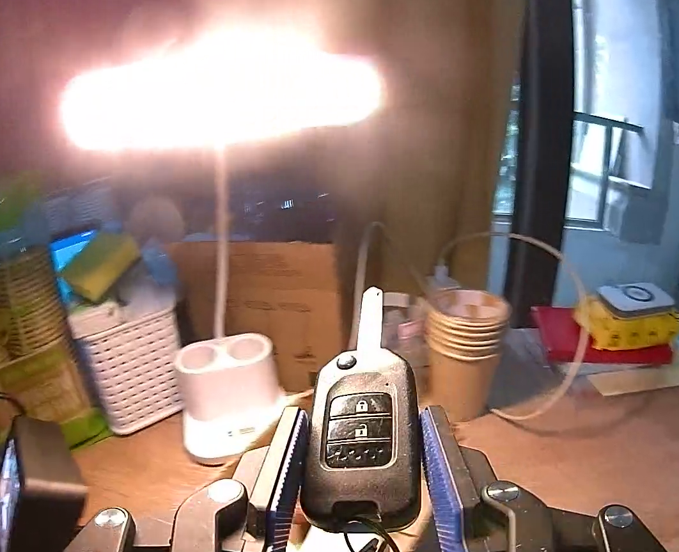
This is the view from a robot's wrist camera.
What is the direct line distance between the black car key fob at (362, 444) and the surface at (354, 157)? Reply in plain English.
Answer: Around 14.5 inches.
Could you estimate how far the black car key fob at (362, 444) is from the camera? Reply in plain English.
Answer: The camera is 4.1 inches from the black car key fob at (362, 444).
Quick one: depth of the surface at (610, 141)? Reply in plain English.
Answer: Close to 72.3 inches.
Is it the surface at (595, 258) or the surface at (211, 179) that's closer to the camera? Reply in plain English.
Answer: Going with the surface at (211, 179).
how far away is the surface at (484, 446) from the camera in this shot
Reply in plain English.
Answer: About 12.5 inches from the camera.
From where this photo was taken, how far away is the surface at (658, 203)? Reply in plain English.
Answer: 67.2 inches or so.
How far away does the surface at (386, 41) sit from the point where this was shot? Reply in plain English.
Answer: I'd say 14.4 inches.
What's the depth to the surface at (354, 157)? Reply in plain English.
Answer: Roughly 16.7 inches.
